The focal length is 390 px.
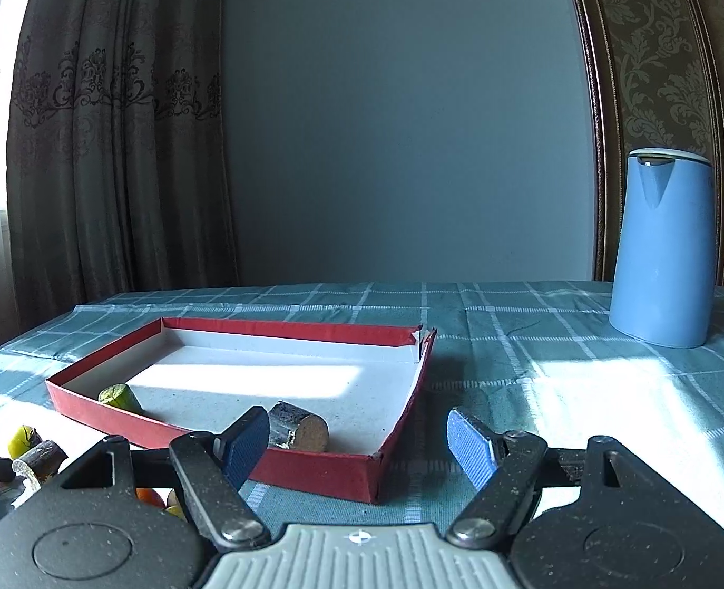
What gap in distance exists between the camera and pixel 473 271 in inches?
44.40

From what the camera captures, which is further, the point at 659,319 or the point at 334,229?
the point at 334,229

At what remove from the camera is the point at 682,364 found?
313 mm

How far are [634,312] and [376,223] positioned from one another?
89.6cm

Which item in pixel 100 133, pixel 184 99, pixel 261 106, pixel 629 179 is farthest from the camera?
pixel 261 106

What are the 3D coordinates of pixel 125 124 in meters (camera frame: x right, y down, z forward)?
(-0.700, -0.519, 0.948)

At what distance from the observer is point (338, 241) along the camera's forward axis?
4.201ft

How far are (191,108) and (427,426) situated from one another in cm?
136.0

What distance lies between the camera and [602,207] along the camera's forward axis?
0.839 m

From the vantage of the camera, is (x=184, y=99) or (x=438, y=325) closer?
(x=438, y=325)

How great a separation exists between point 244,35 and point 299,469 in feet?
5.098

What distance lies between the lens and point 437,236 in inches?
45.04

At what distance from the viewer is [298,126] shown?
123.4 centimetres

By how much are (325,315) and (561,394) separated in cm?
33.1

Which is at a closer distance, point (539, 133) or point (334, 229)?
point (539, 133)

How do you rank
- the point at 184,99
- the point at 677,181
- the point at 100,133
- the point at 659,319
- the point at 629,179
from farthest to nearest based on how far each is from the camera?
the point at 184,99 > the point at 100,133 > the point at 629,179 > the point at 659,319 > the point at 677,181

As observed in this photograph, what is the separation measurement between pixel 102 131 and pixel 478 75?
1.056 m

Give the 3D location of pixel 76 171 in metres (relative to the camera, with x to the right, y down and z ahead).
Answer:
(-0.756, -0.342, 0.811)

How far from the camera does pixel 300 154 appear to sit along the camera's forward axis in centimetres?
125.6

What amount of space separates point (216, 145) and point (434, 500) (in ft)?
4.749

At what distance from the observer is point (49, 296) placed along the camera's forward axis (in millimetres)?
829

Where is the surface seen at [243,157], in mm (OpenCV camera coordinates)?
(-432, -505, 1345)

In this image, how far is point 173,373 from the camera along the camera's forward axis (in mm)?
364
